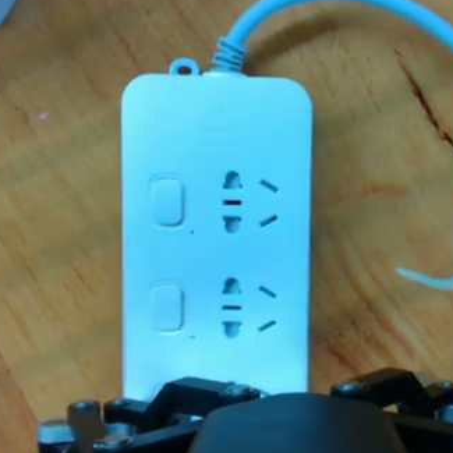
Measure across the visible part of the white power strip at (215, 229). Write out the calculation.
Real span ~ 7.3 cm
Endpoints: (123, 229), (308, 229)
Span in pixels = 308 - 123 = 185 px
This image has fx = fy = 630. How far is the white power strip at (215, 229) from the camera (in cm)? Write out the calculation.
Distance from the camera = focal length * real span / span in pixels = 630 * 7.3 / 185 = 24.9 cm
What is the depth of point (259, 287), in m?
0.249
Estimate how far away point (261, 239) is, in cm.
24.7
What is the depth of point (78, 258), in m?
0.279
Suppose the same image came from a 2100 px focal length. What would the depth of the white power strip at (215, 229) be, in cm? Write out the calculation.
Distance from the camera = focal length * real span / span in pixels = 2100 * 7.3 / 185 = 82.9 cm
